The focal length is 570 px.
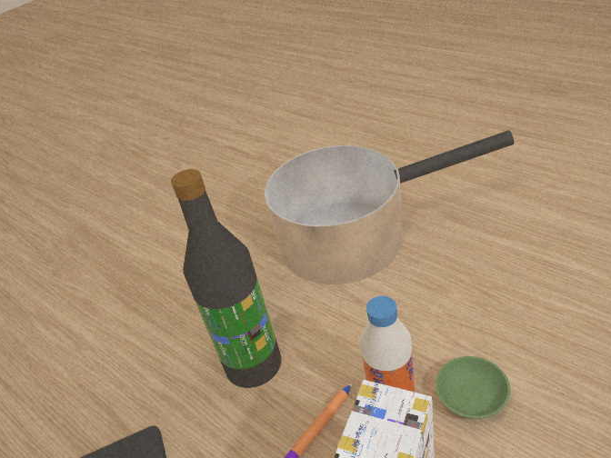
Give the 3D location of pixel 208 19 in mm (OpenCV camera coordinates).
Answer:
(-312, -675, 1833)

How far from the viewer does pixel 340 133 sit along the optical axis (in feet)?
3.81

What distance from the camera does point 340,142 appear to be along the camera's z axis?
113.4 cm

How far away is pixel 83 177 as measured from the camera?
1.19 metres

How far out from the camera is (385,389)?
1.616 ft

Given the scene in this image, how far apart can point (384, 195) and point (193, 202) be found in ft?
1.41

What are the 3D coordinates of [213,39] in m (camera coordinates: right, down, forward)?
(-0.274, -0.563, 1.688)

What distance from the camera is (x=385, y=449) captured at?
45.1cm

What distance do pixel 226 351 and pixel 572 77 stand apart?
940 millimetres

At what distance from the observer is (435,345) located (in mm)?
724

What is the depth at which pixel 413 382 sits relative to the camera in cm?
62.8

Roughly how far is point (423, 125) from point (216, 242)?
26.21 inches

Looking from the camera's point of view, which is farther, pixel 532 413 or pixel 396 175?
pixel 396 175

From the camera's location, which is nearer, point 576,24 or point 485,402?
point 485,402

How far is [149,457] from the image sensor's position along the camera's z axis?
25.86 inches

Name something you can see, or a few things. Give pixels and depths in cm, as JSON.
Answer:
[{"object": "bowl", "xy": [473, 387], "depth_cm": 66.6}, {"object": "marker", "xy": [318, 423], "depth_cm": 65.4}, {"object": "bottle", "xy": [386, 346], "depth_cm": 57.1}]

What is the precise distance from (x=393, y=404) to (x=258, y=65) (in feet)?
3.86

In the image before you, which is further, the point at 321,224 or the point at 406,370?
the point at 321,224
